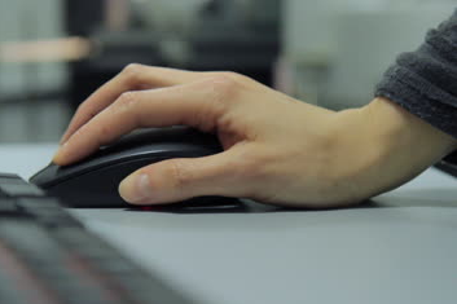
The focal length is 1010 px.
* **the black computer mouse at (123, 163) depth from viewpoint:** 53.7 centimeters.
